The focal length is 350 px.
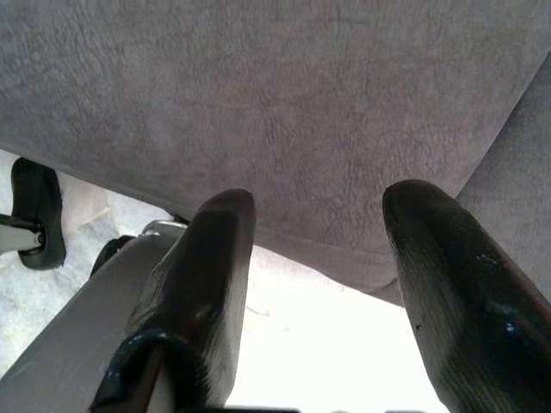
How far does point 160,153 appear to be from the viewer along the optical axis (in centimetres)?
24.0

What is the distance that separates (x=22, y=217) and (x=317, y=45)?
629 millimetres

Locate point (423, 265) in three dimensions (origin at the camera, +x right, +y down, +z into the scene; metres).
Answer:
(0.030, 0.014, 0.071)

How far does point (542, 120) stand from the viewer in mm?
189

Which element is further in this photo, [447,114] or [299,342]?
[299,342]

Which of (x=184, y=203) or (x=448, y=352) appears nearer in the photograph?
(x=448, y=352)

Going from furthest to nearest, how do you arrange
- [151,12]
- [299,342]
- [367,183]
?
[299,342]
[367,183]
[151,12]

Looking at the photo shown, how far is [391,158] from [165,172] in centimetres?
15.6

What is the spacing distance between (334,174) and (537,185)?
0.118m

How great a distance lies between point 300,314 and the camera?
2.165ft

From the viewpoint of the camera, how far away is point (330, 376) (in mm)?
681

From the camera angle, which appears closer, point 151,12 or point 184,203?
point 151,12

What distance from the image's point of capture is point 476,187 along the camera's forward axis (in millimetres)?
214

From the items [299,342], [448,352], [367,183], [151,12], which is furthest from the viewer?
[299,342]

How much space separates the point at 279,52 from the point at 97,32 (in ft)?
0.341

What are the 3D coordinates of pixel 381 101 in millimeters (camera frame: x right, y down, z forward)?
(65, -59, 212)

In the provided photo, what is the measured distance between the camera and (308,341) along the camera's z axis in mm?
668

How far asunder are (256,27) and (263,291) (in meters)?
0.526

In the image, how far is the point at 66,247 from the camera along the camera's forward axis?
62.4 cm

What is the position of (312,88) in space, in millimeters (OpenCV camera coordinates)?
(22, -67, 214)

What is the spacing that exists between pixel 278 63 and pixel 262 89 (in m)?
0.018

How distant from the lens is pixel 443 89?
0.665 feet

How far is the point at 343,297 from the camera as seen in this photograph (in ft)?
2.170
